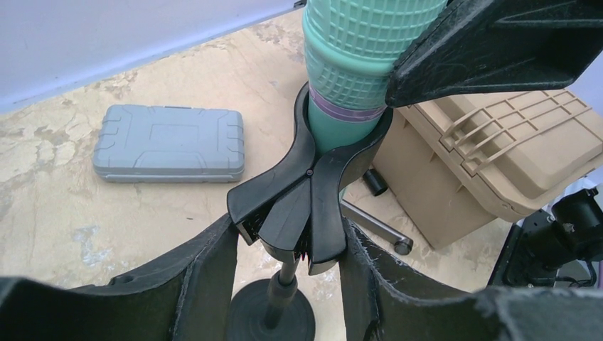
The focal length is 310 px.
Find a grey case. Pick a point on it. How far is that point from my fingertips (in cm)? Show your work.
Where the fingertips would meet: pixel (289, 223), depth: about 14.8 cm
Grey case: pixel (164, 143), depth: about 42.7 cm
Forward = object depth - fingertip depth = 42.7 - 14.8 = 27.9 cm
Right of the fingertips: about -19.1 cm
Down from the fingertips: about -6.5 cm
Straight-line distance = sqrt(forward^2 + right^2 + down^2) = sqrt(27.9^2 + (-19.1)^2 + (-6.5)^2) = 34.4 cm
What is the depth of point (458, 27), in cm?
8.4
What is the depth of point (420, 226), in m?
0.484
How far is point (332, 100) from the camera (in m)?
0.114
